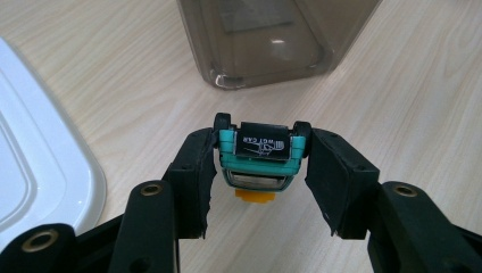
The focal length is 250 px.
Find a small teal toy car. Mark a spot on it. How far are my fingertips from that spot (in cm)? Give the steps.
Where the fingertips would meet: pixel (262, 152), depth ≈ 11.4 cm
Small teal toy car: pixel (263, 149), depth ≈ 9.9 cm
Forward = object depth − fingertip depth = 9.9 − 11.4 = -1.5 cm
Right of the fingertips ≈ -0.1 cm
Down from the fingertips ≈ -0.2 cm
Total distance = √(forward² + right² + down²) = √((-1.5)² + (-0.1)² + (-0.2)²) = 1.5 cm
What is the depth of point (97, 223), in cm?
16.1
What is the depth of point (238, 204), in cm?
16.6
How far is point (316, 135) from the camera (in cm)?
9.7
